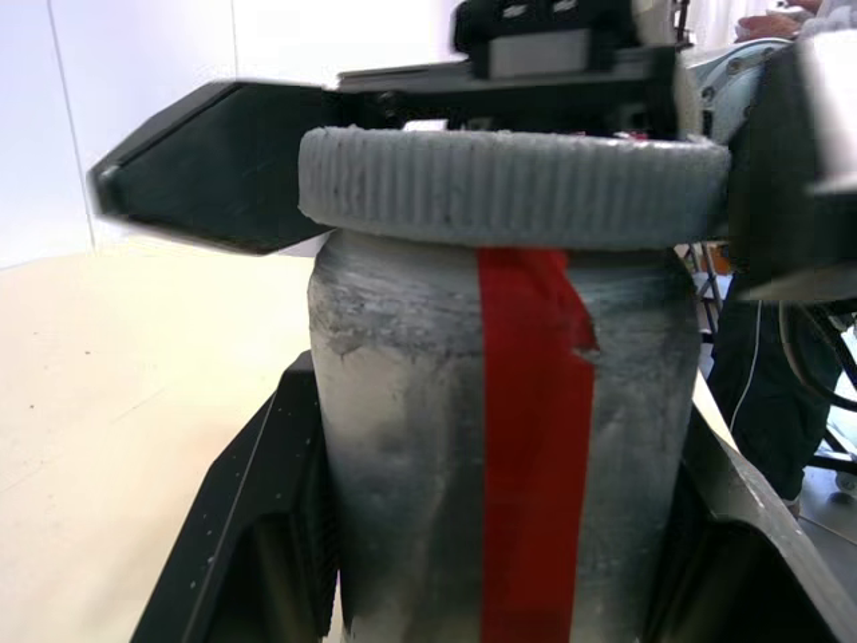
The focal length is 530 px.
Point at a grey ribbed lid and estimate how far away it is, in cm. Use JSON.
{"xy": [674, 193], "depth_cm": 5.6}
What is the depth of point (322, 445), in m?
0.066
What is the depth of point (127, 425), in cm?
33.3
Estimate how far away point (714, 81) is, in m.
0.203
